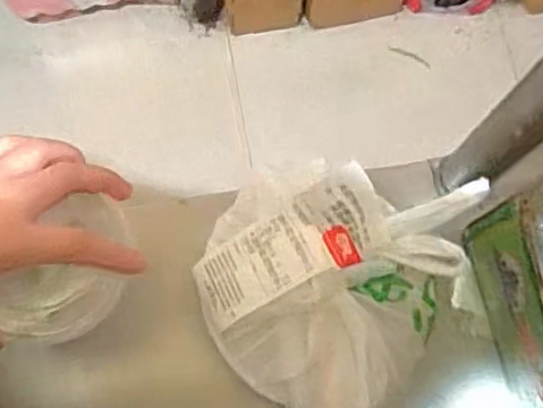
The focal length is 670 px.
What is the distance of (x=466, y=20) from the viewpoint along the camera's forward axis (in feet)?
4.655

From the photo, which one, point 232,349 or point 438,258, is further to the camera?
point 232,349

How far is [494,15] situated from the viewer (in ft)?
4.606

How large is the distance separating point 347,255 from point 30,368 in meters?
0.451

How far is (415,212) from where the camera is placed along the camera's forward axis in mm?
401

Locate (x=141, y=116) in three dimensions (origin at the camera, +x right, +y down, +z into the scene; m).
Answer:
(-0.299, -0.200, 1.492)

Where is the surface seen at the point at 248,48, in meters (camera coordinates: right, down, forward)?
(-0.054, -0.338, 1.453)

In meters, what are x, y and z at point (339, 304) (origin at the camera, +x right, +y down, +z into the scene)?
(0.044, 0.067, 0.455)

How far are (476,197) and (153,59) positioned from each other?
1.166 meters

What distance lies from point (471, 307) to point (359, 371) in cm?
13.9

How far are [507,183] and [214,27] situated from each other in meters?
1.044

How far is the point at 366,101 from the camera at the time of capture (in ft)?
4.928

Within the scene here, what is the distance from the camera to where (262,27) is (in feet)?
4.639

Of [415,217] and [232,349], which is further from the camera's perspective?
[232,349]

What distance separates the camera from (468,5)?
140.1 cm

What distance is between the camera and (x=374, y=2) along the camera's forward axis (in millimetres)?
1389

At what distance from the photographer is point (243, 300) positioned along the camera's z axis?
0.461 m

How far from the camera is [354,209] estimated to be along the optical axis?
0.431 m

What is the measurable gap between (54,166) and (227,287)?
0.504 ft

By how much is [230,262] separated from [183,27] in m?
1.054
